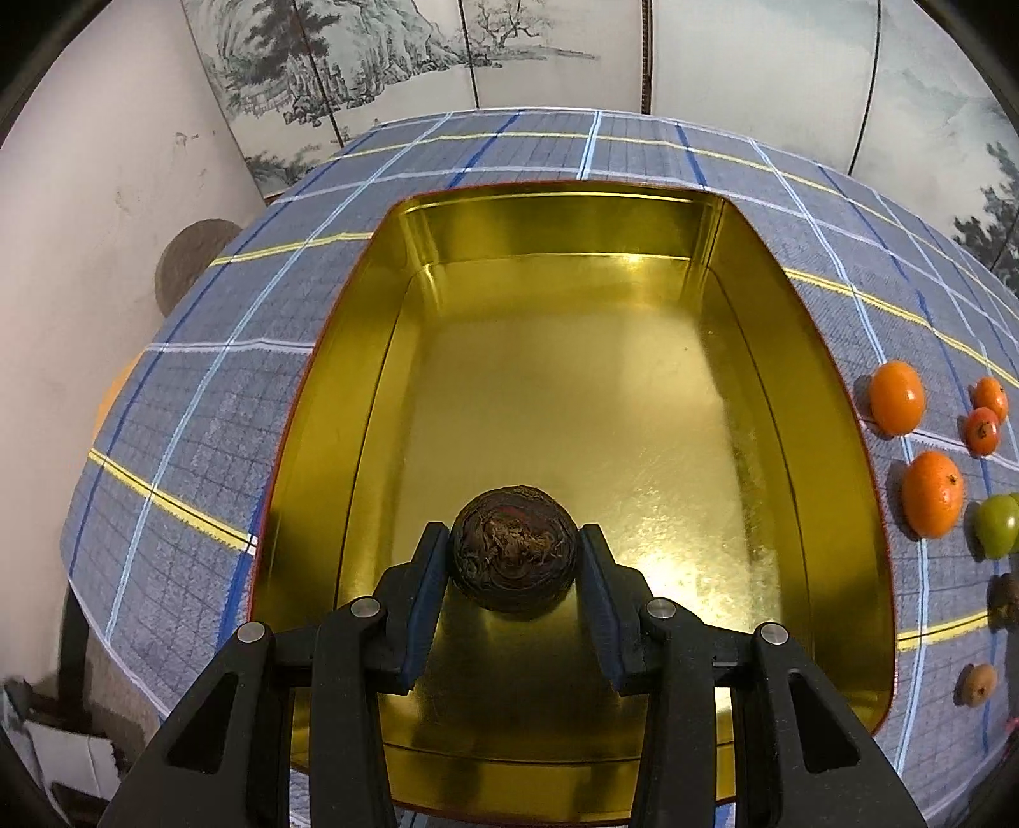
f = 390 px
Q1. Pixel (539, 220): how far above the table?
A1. about 0.03 m

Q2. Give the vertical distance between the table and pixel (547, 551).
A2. about 0.03 m

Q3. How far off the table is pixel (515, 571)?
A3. about 0.03 m

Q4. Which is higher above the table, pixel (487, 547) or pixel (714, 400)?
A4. pixel (487, 547)

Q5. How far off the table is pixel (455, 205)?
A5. about 0.04 m

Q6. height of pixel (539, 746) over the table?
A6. about 0.00 m

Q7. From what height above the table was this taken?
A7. about 0.13 m

